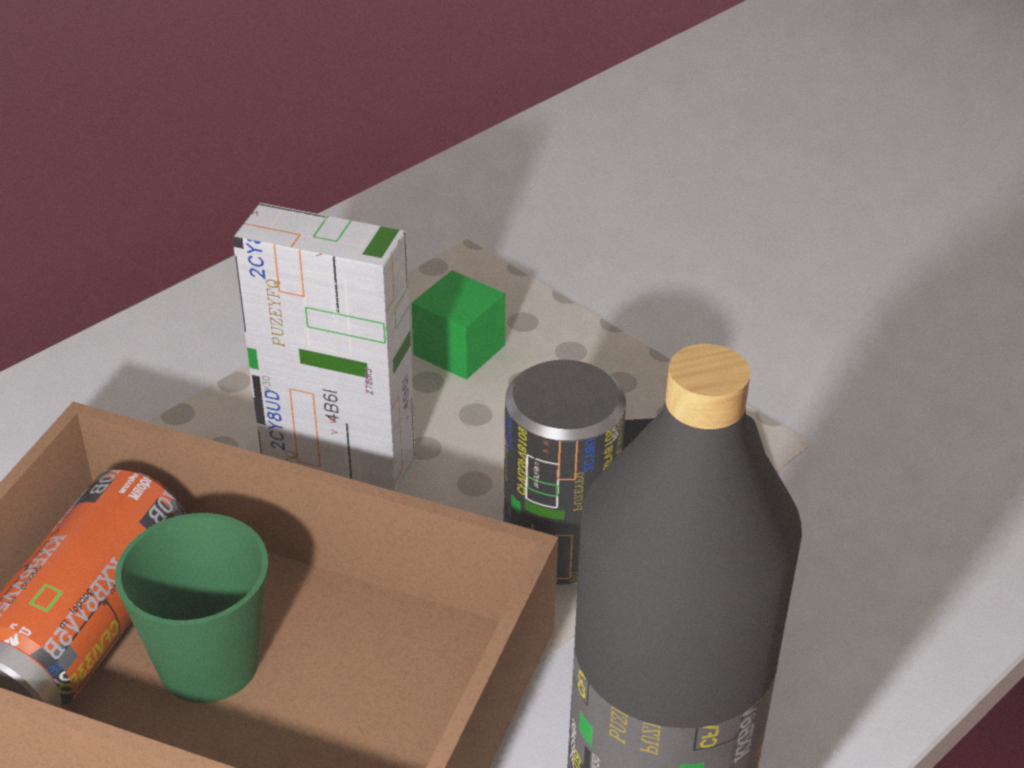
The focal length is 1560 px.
Input: distance from the spot at (x=608, y=398) to the spot at (x=297, y=259) in cm? Leave out the unit.
Output: 18.8
Input: Along the viewing direction, how far away is the cup seen at (x=192, y=587) in cm? Leave out the unit.
Output: 85.7
Input: Can you tell if the bottle seen at (x=683, y=583) is more than 41 centimeters away from the camera? Return a boolean.
Output: True
Input: Say the depth of the box seen at (x=328, y=342). (Unit: cm) Leave out the unit.
Output: 89.7
Input: Please report the distance between the lens and the can seen at (x=559, y=449). (Unit: cm) Leave out the unit.
Output: 83.2
Input: What's the depth to the spot at (x=223, y=481) in cm? Leave out the unit.
Output: 89.4
